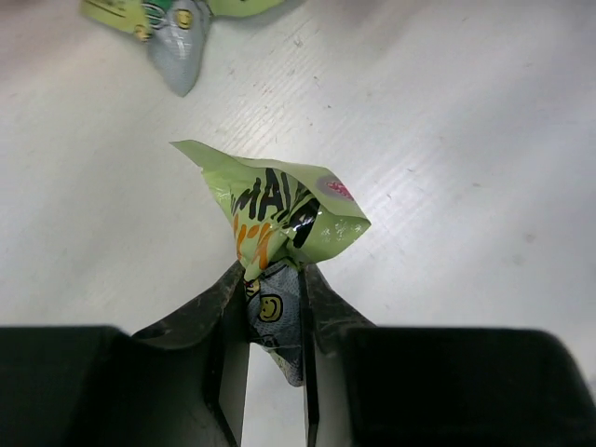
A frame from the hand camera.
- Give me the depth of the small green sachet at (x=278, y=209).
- 11.9 centimetres
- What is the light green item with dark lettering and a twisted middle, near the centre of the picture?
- A wrapped candy
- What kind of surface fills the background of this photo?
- A smooth, shiny whitish surface
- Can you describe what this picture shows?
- A black gripper holds a green wrapped candy above a pale, shiny surface, with part of a similar wrapper visible at the top.
